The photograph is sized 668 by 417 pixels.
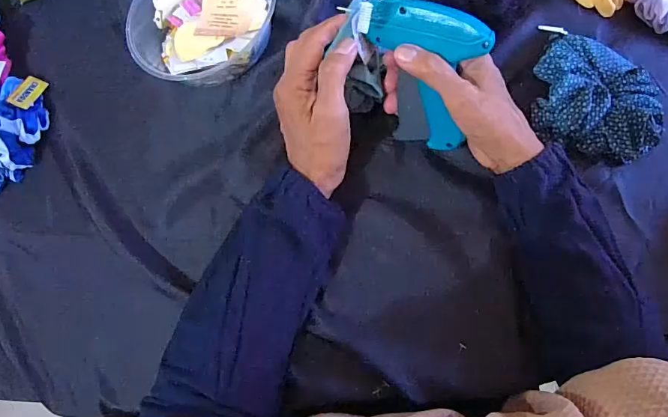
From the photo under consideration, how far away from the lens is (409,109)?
1.257 ft

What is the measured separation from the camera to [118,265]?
40.6 centimetres

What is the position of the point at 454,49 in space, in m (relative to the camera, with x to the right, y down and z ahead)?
(0.088, -0.118, 0.319)

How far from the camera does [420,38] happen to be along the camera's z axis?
1.057ft

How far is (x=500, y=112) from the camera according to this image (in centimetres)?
32.0

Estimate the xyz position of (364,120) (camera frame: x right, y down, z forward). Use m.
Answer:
(0.027, -0.077, 0.400)

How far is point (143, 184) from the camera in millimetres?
417

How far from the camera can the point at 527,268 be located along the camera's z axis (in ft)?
1.18

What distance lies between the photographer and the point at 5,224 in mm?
430

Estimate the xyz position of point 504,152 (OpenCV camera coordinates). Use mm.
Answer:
(130, -42, 332)

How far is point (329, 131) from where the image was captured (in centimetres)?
33.2

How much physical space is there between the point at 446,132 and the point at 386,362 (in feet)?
0.67

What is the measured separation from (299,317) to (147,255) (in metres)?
0.15

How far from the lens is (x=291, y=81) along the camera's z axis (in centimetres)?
34.1
